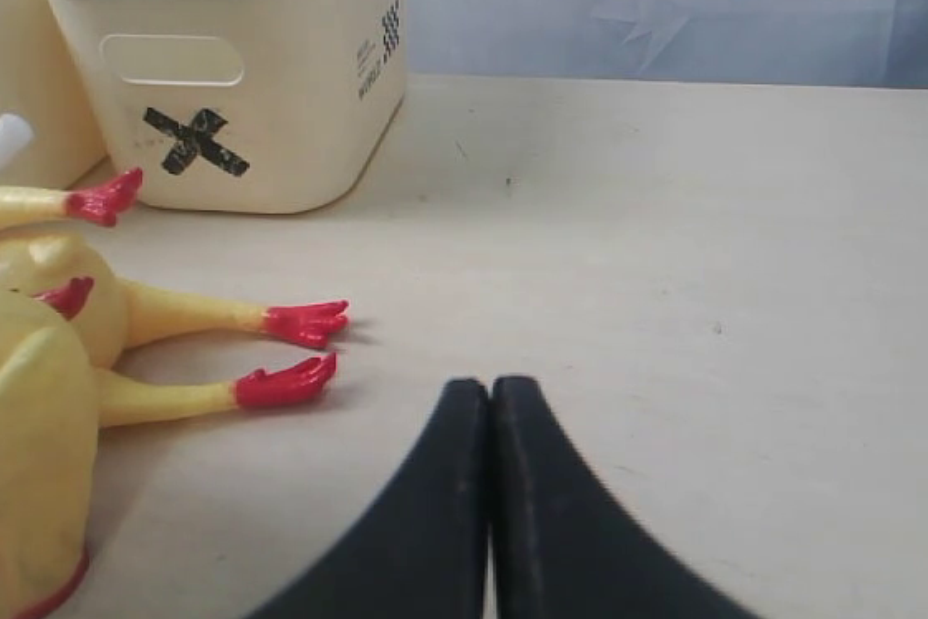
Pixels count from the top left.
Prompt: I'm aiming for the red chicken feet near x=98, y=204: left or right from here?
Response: Hmm, left.

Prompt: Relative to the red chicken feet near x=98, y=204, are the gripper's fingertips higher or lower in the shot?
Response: The gripper's fingertips are lower in the shot.

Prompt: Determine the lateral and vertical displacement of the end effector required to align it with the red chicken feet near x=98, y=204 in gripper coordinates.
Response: It's 15.4 cm to the left and 3.7 cm down.

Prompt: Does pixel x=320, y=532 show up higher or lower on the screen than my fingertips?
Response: Pixel x=320, y=532 is lower in the photo.

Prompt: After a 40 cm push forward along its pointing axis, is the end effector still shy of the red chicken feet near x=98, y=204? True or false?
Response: False.

